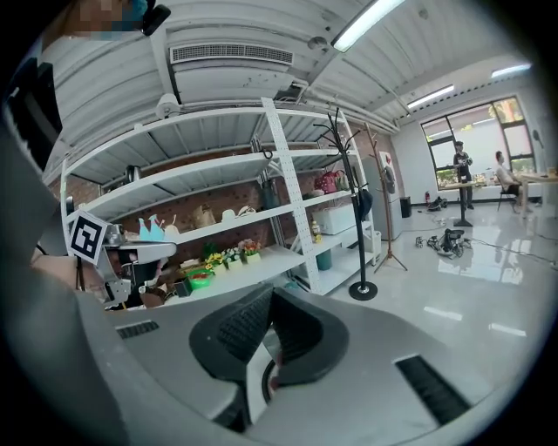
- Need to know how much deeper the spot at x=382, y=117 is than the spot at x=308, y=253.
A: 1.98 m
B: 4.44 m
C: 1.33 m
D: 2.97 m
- C
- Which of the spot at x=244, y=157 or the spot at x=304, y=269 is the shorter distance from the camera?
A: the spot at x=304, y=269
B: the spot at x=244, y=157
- B
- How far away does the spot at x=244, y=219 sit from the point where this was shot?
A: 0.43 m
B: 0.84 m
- B
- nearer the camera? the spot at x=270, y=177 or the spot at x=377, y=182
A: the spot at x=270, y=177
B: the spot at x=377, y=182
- A
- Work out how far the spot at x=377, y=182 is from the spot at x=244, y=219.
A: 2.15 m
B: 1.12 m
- A
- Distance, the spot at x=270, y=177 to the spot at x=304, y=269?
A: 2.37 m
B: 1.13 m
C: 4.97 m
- B
